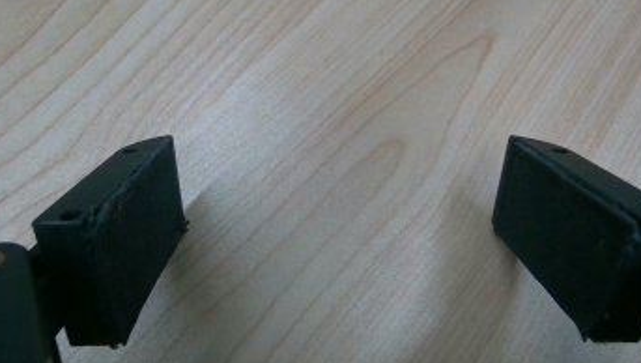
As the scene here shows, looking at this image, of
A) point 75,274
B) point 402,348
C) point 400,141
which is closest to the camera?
point 75,274

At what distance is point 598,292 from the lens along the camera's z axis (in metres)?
0.073

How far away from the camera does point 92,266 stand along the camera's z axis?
0.211 feet

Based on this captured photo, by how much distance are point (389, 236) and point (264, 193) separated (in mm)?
36

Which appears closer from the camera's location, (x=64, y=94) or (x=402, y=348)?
(x=402, y=348)

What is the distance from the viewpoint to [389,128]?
0.122 meters

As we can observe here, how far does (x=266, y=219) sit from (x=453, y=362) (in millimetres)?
59

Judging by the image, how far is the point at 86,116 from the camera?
0.120 metres

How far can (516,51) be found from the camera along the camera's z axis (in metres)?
0.135

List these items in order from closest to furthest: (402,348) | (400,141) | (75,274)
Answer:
(75,274)
(402,348)
(400,141)

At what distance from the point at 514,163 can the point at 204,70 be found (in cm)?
9.3

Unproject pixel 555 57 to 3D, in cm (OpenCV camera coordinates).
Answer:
(7.8, -4.1, 13.5)

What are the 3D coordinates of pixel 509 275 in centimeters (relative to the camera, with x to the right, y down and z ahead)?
(5.0, 2.5, 10.8)

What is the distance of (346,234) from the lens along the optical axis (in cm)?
11.0

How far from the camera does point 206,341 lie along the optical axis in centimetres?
9.9

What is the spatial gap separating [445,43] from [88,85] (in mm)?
115

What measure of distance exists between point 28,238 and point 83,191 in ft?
0.170

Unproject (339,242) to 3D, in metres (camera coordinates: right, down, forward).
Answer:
(0.005, 0.016, 0.109)

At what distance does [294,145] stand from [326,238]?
0.029 m

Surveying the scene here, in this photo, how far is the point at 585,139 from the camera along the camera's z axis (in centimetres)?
12.4

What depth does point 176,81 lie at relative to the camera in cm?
12.5

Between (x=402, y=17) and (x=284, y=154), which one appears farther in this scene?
(x=402, y=17)

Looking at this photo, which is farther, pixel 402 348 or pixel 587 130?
pixel 587 130
